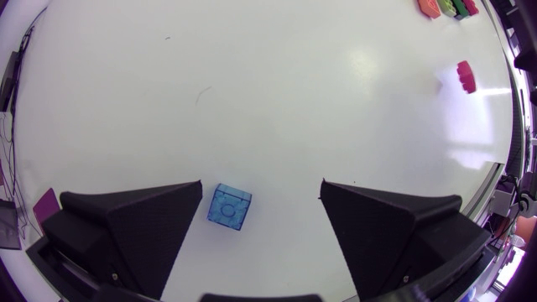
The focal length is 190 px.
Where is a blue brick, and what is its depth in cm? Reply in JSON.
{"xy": [230, 208], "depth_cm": 14.9}
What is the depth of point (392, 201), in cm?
5.3
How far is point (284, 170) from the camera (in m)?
0.167
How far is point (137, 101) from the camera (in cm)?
16.7
